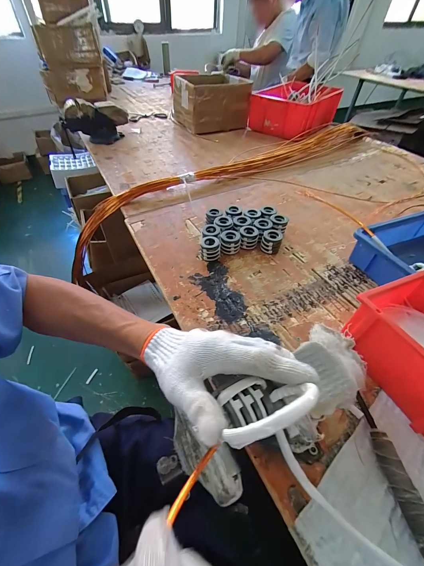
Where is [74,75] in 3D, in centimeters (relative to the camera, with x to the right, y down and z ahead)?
(-95.9, -142.4, 167.4)

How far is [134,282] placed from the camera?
3.892ft

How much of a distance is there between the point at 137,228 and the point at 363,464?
0.70 m

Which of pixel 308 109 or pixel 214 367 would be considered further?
pixel 308 109

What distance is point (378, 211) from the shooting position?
723mm

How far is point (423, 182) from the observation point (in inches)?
37.71

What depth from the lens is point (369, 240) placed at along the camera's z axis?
55.5cm

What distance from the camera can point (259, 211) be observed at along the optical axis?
0.69 metres

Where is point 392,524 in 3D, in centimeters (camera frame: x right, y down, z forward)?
(21.4, 28.9, 28.7)

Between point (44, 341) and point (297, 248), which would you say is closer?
point (297, 248)

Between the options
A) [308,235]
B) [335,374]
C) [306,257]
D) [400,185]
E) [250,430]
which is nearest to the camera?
[250,430]

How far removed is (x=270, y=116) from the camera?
1.26 metres

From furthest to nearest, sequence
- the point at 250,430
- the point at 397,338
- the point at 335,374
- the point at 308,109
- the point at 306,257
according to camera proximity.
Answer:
the point at 308,109 > the point at 306,257 > the point at 397,338 > the point at 335,374 > the point at 250,430

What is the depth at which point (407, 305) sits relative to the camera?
455 mm

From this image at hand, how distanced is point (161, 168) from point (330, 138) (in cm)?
78.7

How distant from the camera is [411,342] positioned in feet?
1.10

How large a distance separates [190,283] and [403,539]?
484 mm

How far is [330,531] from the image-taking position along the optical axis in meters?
0.28

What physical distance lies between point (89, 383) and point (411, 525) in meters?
1.25

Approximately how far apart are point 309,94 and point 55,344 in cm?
201.5

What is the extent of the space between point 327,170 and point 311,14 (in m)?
1.24

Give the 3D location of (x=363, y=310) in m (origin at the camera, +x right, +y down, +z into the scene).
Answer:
(0.229, 0.043, 0.376)

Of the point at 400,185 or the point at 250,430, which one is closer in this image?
the point at 250,430
